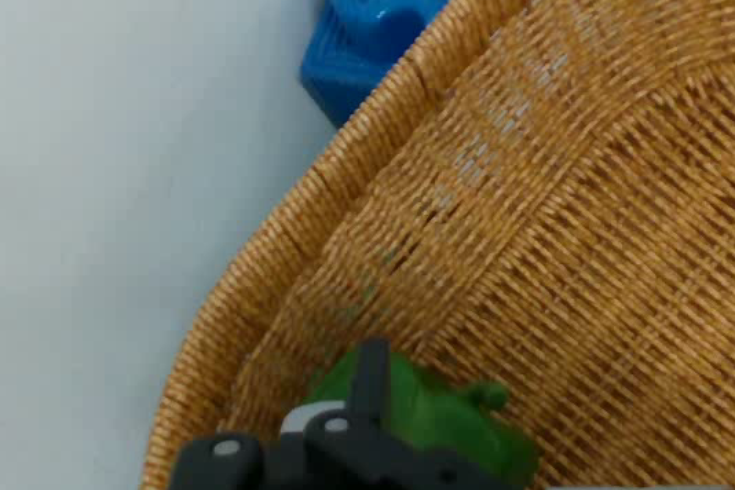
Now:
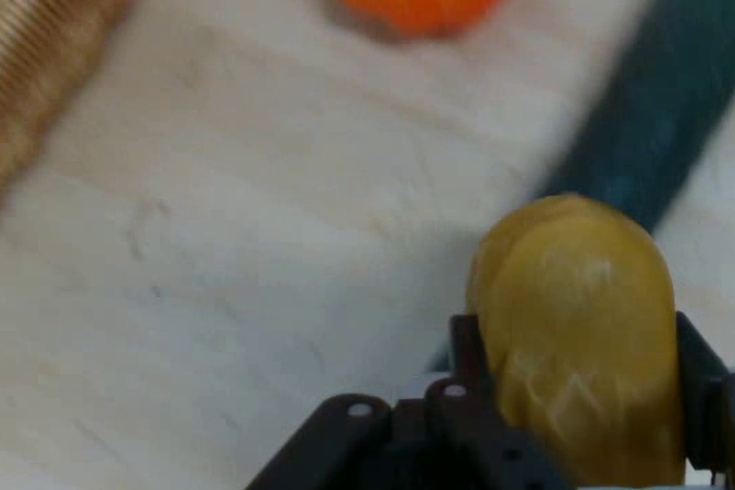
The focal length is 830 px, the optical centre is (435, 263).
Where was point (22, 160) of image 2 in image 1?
out of view
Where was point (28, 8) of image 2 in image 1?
out of view
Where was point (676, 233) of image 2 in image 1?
out of view
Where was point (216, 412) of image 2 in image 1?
out of view
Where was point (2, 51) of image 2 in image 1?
out of view
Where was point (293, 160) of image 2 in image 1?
out of view
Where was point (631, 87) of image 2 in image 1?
out of view
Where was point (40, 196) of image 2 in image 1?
out of view
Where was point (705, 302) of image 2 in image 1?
out of view
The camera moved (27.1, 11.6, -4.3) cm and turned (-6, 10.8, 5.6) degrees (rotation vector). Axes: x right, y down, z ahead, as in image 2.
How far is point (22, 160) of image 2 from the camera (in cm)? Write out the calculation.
Same point in image 1: out of view, so can't triangulate
Estimated depth ≈ 30.2 cm
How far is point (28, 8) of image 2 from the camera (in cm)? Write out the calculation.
Same point in image 1: out of view, so can't triangulate
Estimated depth ≈ 25.9 cm
